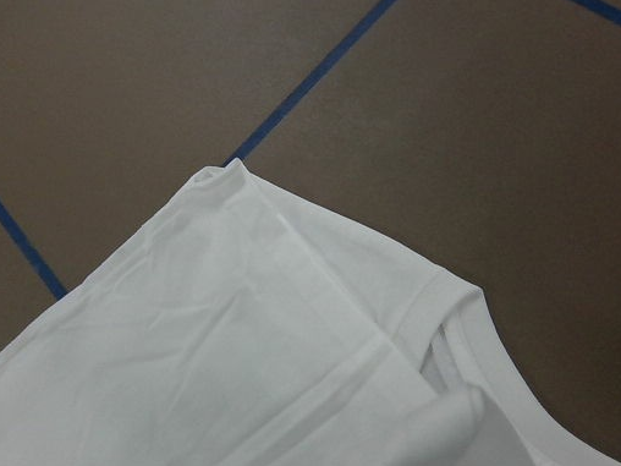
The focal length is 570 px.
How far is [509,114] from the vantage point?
0.360 m

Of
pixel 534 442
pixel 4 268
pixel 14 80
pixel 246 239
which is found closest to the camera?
pixel 534 442

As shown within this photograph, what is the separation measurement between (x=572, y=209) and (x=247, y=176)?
0.210 metres

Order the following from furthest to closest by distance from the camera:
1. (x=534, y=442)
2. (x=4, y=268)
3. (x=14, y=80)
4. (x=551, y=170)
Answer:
(x=14, y=80) > (x=4, y=268) > (x=551, y=170) > (x=534, y=442)

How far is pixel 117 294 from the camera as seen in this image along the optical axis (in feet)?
1.296

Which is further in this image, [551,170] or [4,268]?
[4,268]

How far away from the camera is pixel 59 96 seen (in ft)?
1.580

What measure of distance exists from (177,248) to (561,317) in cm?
24.6

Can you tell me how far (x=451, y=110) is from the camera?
0.372 m

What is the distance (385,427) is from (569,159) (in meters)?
0.191

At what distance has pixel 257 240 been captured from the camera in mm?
377

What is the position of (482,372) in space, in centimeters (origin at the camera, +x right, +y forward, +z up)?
(9.4, 31.5, -7.6)

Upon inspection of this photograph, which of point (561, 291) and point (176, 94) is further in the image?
point (176, 94)

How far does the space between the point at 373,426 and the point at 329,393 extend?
1.22 inches

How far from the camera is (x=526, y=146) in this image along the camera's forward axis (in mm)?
350

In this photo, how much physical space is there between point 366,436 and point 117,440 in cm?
15.8

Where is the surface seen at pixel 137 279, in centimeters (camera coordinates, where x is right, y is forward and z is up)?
(-12.1, 39.5, -3.2)

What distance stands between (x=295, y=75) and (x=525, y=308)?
0.752ft

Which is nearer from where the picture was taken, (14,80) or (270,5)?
(270,5)

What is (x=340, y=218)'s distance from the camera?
1.206ft

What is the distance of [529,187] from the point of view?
13.44 inches

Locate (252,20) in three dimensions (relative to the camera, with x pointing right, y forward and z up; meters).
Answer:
(-0.047, 0.448, 0.171)

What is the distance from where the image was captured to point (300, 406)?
1.102 feet
